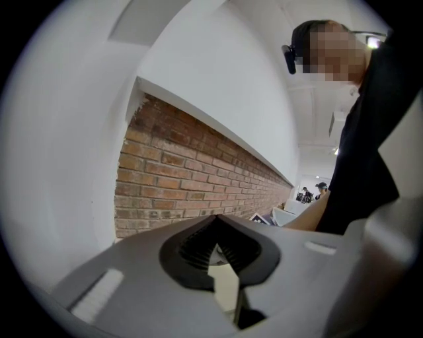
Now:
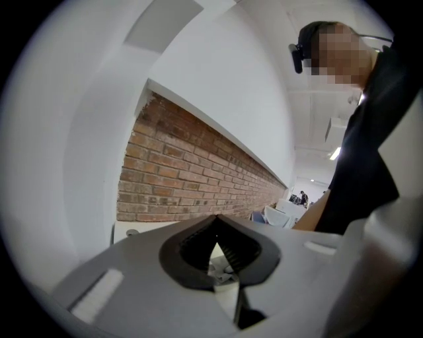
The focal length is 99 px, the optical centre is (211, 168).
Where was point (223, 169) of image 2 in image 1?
[229, 175]
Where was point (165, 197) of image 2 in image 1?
[167, 210]
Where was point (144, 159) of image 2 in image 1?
[140, 170]
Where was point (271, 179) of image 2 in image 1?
[278, 180]
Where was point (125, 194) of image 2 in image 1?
[122, 210]
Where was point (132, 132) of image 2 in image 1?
[124, 140]
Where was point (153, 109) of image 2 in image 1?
[146, 113]
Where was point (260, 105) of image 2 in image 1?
[263, 103]
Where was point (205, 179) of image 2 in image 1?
[211, 187]
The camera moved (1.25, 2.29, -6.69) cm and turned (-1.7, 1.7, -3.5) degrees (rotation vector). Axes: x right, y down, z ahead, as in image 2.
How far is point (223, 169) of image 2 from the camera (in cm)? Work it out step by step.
Match in image 1: (229, 175)
Lens distortion: small
With the camera's turn undone = (229, 175) rotated by (1.7, -1.7, 3.5) degrees = (226, 173)
Parallax in y = 173 - 169 = 4 px, too small to triangulate
Estimated depth: about 82.4 cm
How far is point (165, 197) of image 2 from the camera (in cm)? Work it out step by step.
Match in image 1: (167, 210)
Lens distortion: too large to triangulate
Estimated depth: about 54.7 cm
